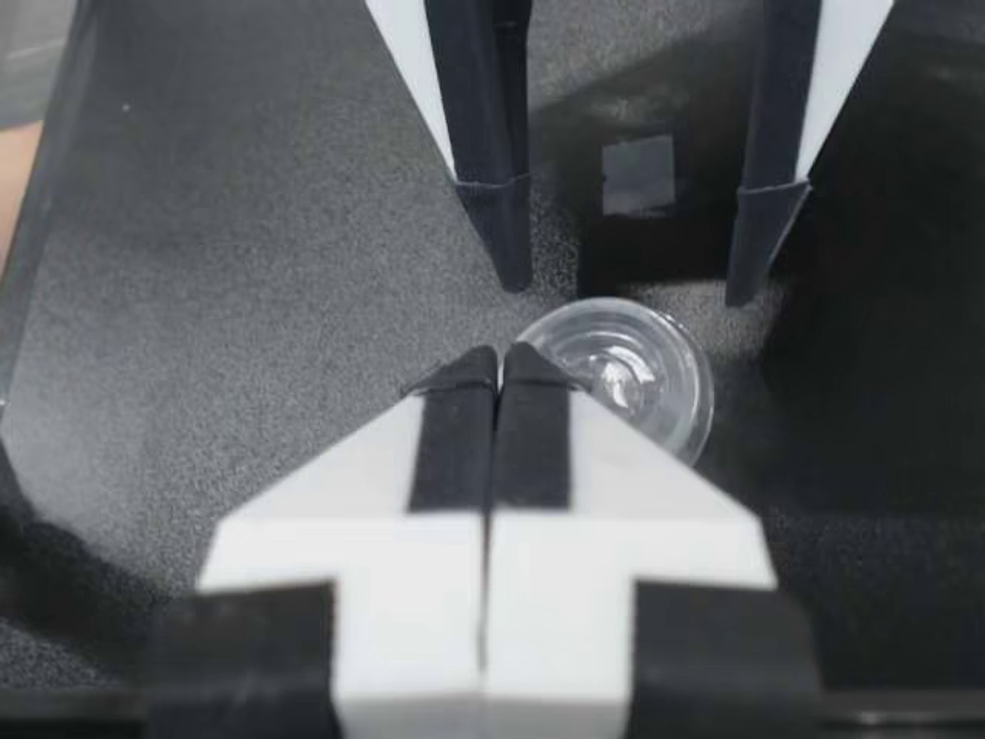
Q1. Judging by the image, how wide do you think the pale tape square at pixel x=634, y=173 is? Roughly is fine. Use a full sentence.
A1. The real width of the pale tape square at pixel x=634, y=173 is roughly 19 millimeters.

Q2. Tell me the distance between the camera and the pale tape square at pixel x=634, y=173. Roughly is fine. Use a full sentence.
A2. The z-distance from the camera to the pale tape square at pixel x=634, y=173 is 255 millimeters.

